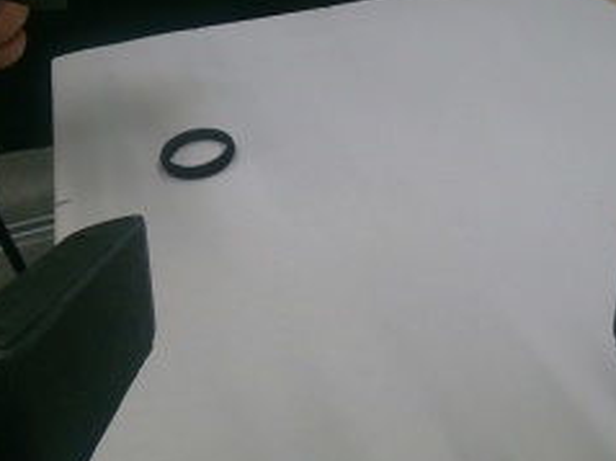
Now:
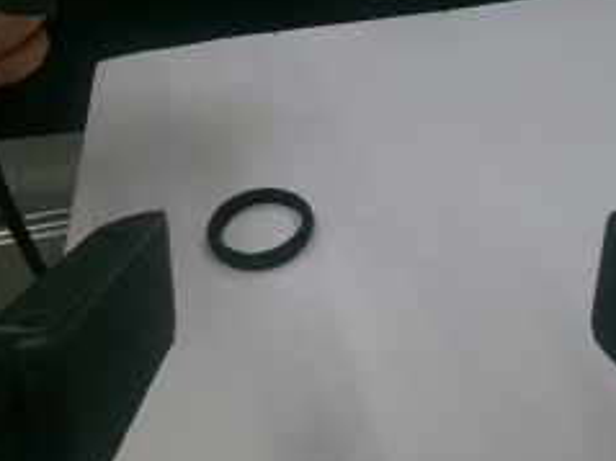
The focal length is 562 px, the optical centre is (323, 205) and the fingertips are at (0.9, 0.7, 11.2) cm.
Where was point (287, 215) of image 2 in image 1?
[216, 145]
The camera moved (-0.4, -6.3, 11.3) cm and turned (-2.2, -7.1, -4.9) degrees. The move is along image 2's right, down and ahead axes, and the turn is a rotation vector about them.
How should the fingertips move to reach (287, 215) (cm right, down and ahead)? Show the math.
Match in image 1: (216, 145)
Lens distortion: small
Corrected for the turn = (216, 145) rotated by (2.2, 7.1, 4.9) degrees = (293, 118)
Shift in y = 118 - 215 = -97 px
Pixels from centre = 118 - 205 = -87 px
Depth = (focal length * move down - pixels from centre * move ahead) / shift = (562 * (-6.3) - (-87) * 11.3) / (-97) = (-3540.6 - (-983.1)) / (-97) = -2557.5 / (-97) = 26.4 cm
Right of the camera = (x - centre x) * depth / focal length = (287 - 323) * 26.4 / 562 = -1.7 cm
Down from the camera = (y - centre y) * depth / focal length = (215 - 205) * 26.4 / 562 = 0.5 cm
Offset = (right, down, depth) - fingertips = (-1.7, 0.5, 26.4) - (0.9, 0.7, 11.2) = (-2.6, -0.2, 15.2) cm
Would the fingertips close on that exact spot? no
